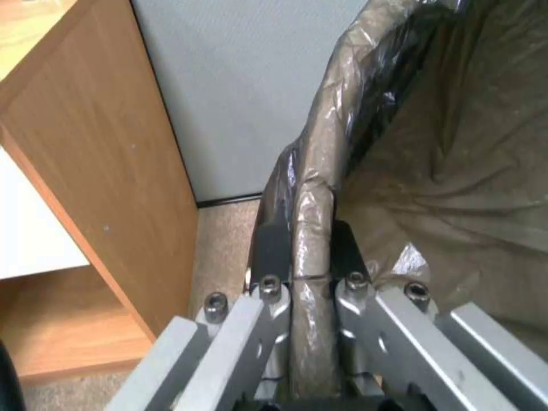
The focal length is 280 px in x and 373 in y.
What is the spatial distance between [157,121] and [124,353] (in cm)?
32.8

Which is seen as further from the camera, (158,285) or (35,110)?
(158,285)

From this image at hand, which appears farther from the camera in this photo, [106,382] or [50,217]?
[106,382]

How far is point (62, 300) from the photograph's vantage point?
22.26 inches

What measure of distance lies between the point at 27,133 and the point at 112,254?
0.146 m

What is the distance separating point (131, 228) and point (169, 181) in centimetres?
16.7

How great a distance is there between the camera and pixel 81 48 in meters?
0.330

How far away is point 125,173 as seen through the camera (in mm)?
407

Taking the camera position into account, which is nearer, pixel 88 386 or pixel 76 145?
pixel 76 145

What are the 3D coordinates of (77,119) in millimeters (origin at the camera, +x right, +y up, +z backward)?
(-223, 77, -316)

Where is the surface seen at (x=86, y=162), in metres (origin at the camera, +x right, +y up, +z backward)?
(-0.219, 0.040, -0.325)

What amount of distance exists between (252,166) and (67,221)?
431mm

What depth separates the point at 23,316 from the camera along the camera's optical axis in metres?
0.554

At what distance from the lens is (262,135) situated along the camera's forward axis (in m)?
0.625

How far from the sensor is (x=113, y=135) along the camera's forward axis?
38.2 cm

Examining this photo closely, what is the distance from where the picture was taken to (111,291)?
56.5cm

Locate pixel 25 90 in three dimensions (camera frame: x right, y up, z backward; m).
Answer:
(-0.225, 0.081, -0.252)

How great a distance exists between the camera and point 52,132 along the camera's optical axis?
0.913 feet

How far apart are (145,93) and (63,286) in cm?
36.1

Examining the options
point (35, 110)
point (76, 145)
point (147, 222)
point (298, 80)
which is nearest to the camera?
point (35, 110)

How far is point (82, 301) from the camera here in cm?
56.1

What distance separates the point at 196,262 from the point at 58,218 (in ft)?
1.275

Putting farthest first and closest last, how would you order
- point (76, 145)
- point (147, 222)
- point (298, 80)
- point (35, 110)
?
point (298, 80), point (147, 222), point (76, 145), point (35, 110)
